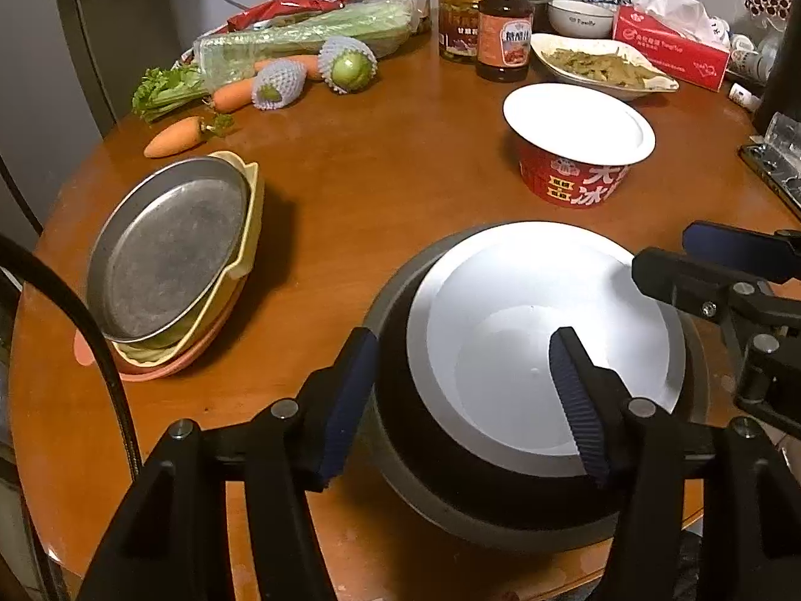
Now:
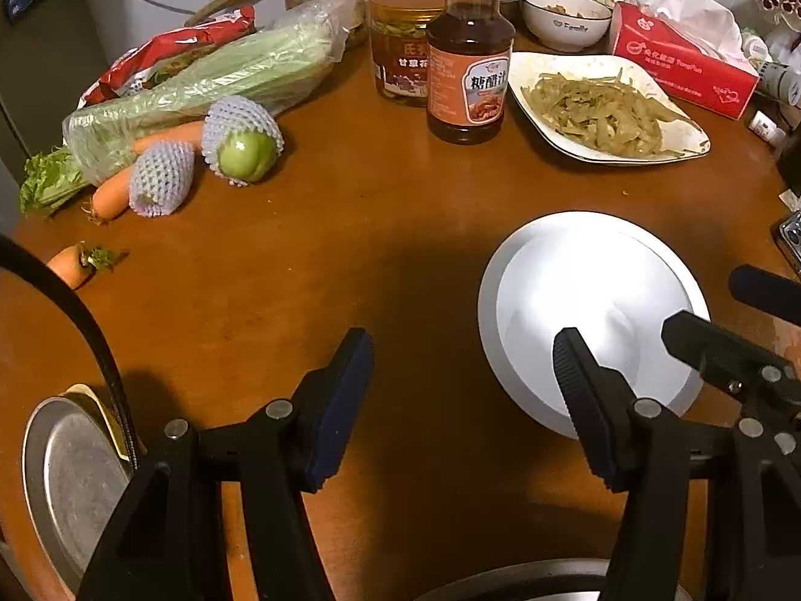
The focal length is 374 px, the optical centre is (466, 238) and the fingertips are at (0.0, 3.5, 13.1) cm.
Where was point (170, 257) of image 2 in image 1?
[276, 135]
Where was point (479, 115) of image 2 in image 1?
[511, 60]
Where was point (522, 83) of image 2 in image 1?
[542, 50]
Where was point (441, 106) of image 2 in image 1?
[485, 53]
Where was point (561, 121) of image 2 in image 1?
[569, 71]
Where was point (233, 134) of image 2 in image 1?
[346, 52]
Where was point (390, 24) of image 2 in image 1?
[452, 4]
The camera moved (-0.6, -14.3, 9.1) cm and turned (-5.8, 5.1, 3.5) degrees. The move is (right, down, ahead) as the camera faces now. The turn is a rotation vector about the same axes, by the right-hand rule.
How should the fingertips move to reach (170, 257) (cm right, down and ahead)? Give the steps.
Match in image 1: (276, 135)
Lens distortion: too large to triangulate
Depth ~ 20.7 cm
Right of the camera ~ -21.4 cm
Down from the camera ~ 1.3 cm
From the fingertips = (right, down, depth) - fingertips = (-21.4, 1.3, 20.7) - (0.0, 3.5, 13.1) = (-21.4, -2.2, 7.6) cm
Is that point where the fingertips would close? no
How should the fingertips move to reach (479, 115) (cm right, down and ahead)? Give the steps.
Match in image 1: (511, 60)
Lens distortion: too large to triangulate
Depth ~ 26.0 cm
Right of the camera ~ 0.9 cm
Down from the camera ~ -8.9 cm
From the fingertips = (right, down, depth) - fingertips = (0.9, -8.9, 26.0) - (0.0, 3.5, 13.1) = (0.9, -12.4, 12.9) cm
Is that point where the fingertips would close? no
